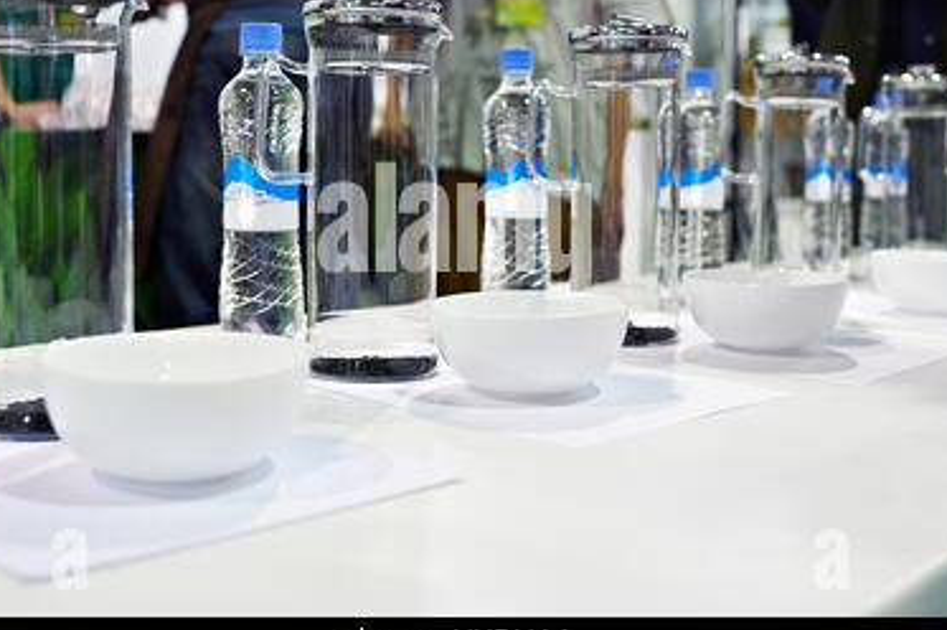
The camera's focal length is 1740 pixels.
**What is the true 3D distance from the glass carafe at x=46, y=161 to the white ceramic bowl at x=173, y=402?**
20.6 centimetres

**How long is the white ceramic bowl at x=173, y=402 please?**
11.6 centimetres

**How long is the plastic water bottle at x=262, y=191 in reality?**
20.6 centimetres

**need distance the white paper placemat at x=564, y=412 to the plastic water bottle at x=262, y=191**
25.8 centimetres

